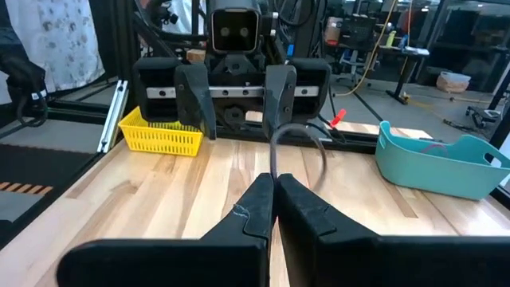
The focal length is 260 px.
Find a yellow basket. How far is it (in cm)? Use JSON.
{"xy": [167, 138], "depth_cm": 47.6}
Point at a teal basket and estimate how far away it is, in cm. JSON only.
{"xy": [438, 167], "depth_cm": 43.9}
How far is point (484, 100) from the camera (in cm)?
382.8
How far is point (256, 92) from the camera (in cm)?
25.2
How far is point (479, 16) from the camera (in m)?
3.747
